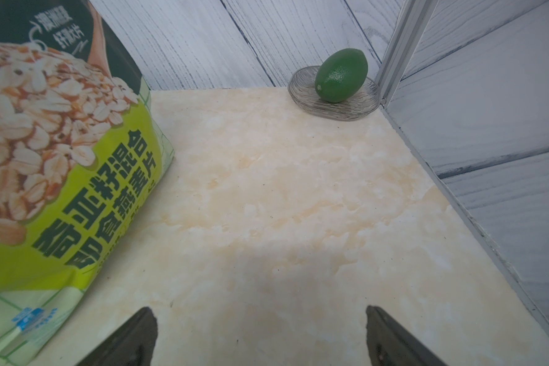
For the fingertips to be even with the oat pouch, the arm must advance 6.2 centimetres.
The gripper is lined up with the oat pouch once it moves 12.1 centimetres left and 5.1 centimetres up.
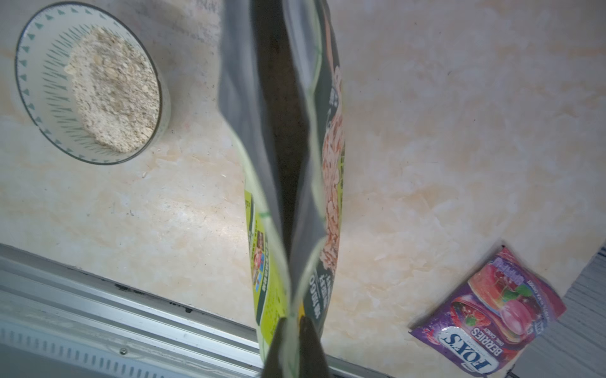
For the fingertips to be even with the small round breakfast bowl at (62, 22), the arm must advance 14.8 centimetres.
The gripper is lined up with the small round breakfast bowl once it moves 19.3 centimetres left and 13.1 centimetres up.
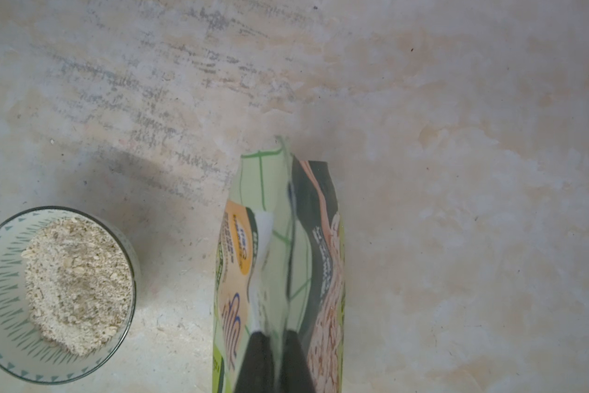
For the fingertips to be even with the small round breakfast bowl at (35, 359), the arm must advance 7.6 centimetres.
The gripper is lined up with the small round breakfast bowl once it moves 17.8 centimetres left and 13.4 centimetres down.
